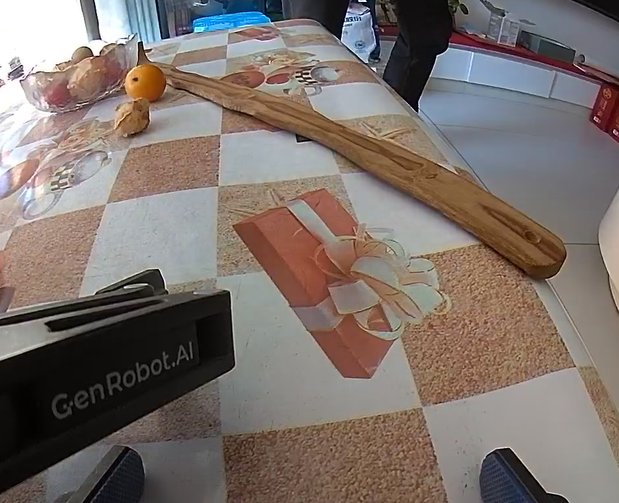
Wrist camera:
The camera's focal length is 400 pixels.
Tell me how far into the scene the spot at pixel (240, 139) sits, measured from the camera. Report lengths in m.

0.247 meters.

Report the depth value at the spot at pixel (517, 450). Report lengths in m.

0.102 meters.

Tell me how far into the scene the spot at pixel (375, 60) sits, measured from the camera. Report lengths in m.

1.552 meters.

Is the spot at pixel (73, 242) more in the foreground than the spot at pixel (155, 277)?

No.

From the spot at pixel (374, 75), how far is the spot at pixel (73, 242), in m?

0.283 meters.

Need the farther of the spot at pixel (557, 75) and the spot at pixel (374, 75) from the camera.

The spot at pixel (557, 75).

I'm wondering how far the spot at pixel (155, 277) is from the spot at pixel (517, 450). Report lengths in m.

0.134 meters.

